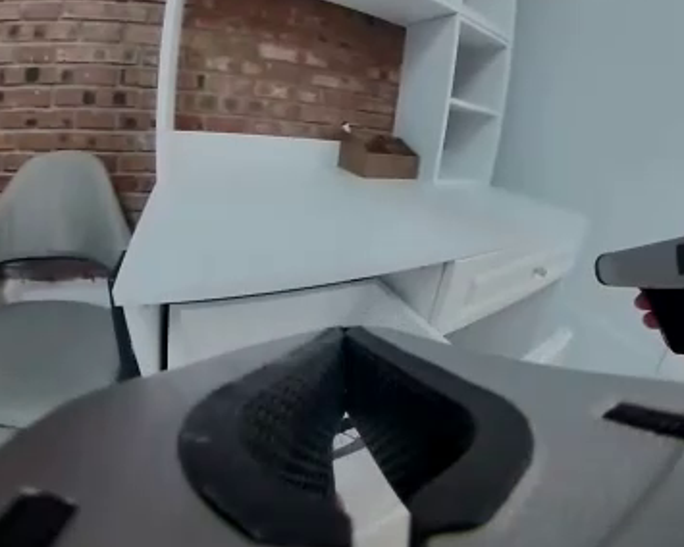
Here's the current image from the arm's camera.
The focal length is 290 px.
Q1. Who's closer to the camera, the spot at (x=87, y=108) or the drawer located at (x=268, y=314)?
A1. The drawer located at (x=268, y=314).

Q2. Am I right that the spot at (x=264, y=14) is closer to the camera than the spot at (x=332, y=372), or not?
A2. No.

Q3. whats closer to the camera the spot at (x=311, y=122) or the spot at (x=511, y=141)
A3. The spot at (x=311, y=122).

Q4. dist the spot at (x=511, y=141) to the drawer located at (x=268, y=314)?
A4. 46.3 in.

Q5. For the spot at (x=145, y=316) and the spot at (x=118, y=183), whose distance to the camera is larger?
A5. The spot at (x=118, y=183).

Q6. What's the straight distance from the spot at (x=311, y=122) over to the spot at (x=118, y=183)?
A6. 24.4 in.

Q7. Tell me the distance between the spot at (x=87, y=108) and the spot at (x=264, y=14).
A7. 22.5 in.

